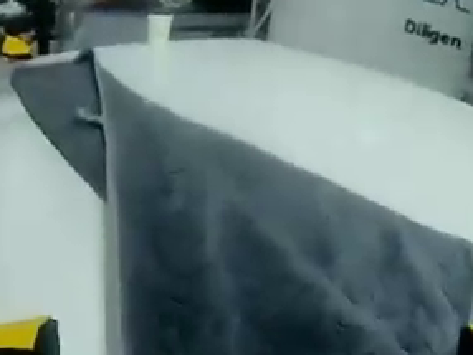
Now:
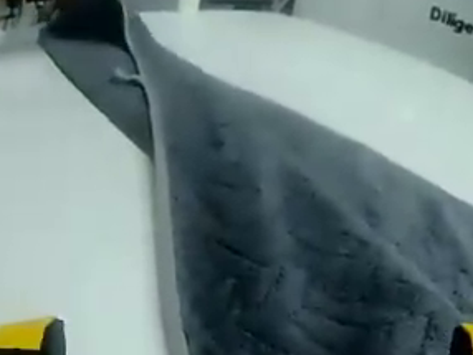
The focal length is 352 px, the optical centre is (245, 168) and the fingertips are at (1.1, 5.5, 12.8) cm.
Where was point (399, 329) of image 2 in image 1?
out of view
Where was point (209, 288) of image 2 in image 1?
[151, 333]
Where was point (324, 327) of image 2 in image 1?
out of view
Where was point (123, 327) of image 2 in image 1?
out of view
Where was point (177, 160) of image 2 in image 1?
[128, 207]
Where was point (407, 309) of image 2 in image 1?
[345, 352]
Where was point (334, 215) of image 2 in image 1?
[276, 259]
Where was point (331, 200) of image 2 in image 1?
[275, 244]
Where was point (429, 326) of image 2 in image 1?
out of view
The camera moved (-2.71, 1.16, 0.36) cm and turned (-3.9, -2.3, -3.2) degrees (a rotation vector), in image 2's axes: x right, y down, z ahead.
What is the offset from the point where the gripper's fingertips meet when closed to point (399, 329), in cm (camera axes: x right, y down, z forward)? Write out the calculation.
Same point in image 1: out of view, so can't triangulate
Depth by eye ≈ 13.9 cm
Right of the camera ≈ 7.1 cm
Down from the camera ≈ 7.4 cm
Offset = (right, down, depth) − fingertips = (7.1, 7.4, 13.9) − (1.1, 5.5, 12.8) = (6.0, 1.9, 1.1) cm
Between the fingers? no
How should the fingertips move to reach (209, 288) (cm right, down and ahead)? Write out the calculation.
Same point in image 1: (151, 333)
Lens distortion: too large to triangulate
Depth by eye ≈ 15.8 cm
Right of the camera ≈ -1.7 cm
Down from the camera ≈ 5.6 cm
Offset = (right, down, depth) − fingertips = (-1.7, 5.6, 15.8) − (1.1, 5.5, 12.8) = (-2.8, 0.1, 3.0) cm
Between the fingers? no
